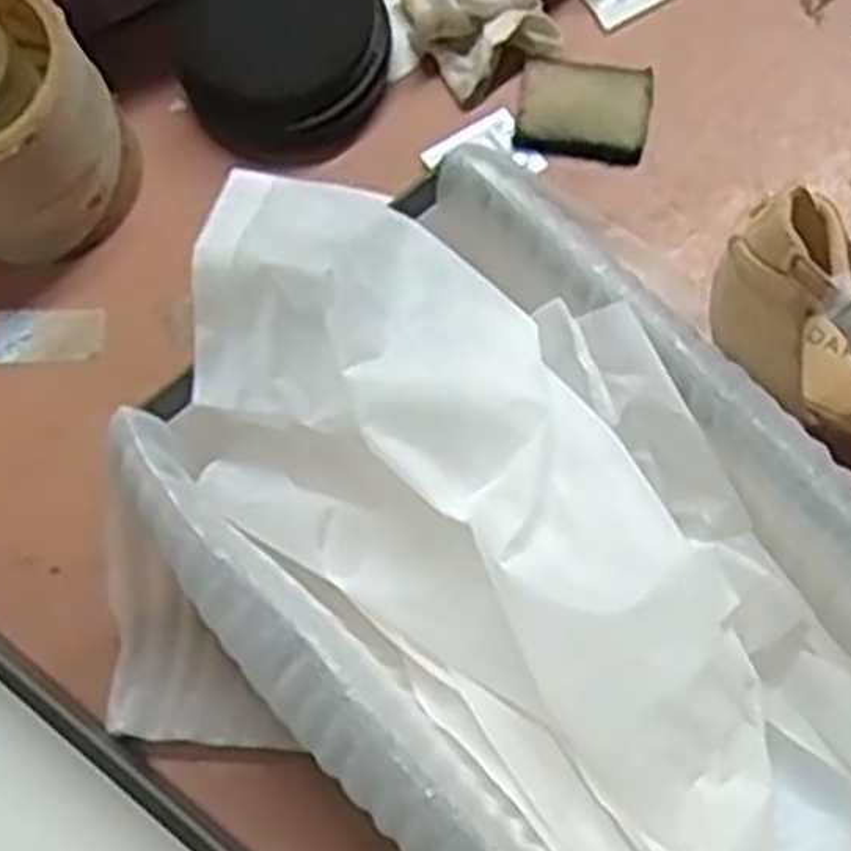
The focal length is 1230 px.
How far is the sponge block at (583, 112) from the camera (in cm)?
54.8
